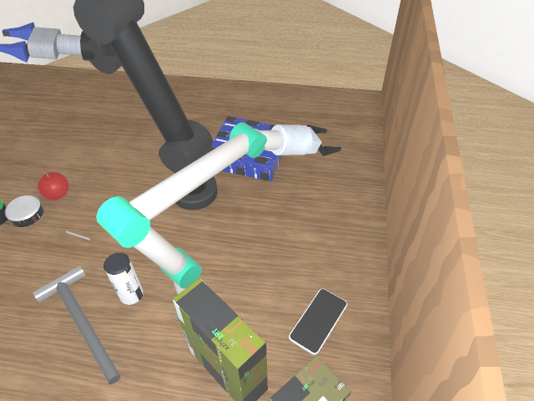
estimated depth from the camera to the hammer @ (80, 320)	96.0 centimeters
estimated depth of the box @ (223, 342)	72.4 centimeters
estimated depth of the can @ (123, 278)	92.9 centimeters
